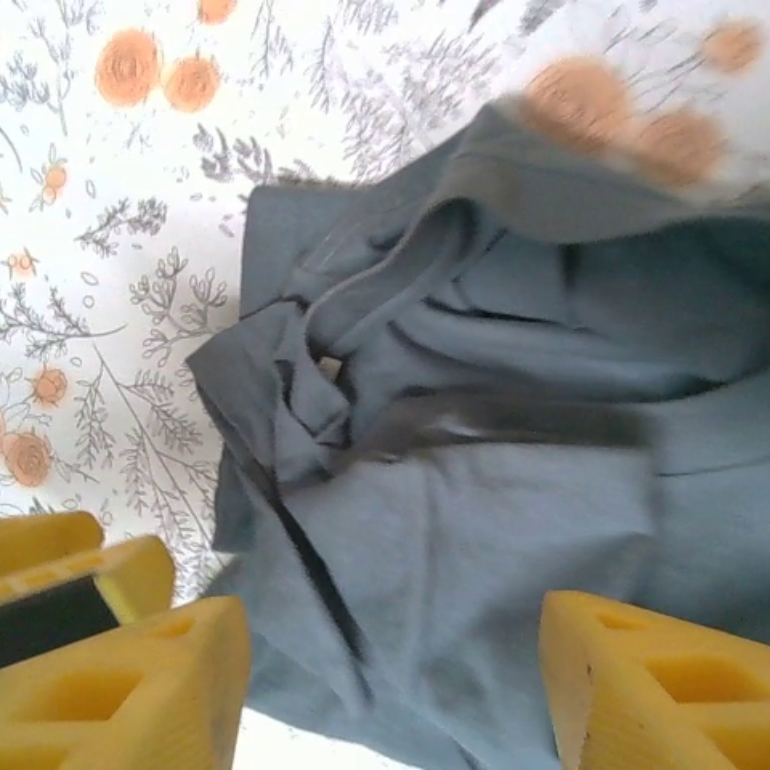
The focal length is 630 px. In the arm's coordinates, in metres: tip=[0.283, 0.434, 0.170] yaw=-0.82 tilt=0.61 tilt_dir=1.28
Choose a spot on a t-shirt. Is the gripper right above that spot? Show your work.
T-shirt: at (510, 530)
Spot straight below the gripper: (501, 525)
Error right in the picture ≈ 0.003 m
Error up in the picture ≈ -0.001 m
Picture right, in the arm's axes = (cos(yaw), sin(yaw)) = (cos(-0.82), sin(-0.82)) = (0.682, -0.731)
Picture up, in the arm's axes = (-sin(yaw), cos(yaw)) = (0.731, 0.682)
Move = error right × picture right + error up × picture up = 0.003 × (0.682, -0.731) + (-0.001) × (0.731, 0.682) = (0.001, -0.003) m
Target = tip + move = (0.283, 0.434) + (0.001, -0.003) = (0.284, 0.431) m
Distance to move = √(0.001² + (-0.003)²) = 0.003 m
Lined up (within 0.02 m)? 0.003 < 0.02, so yes
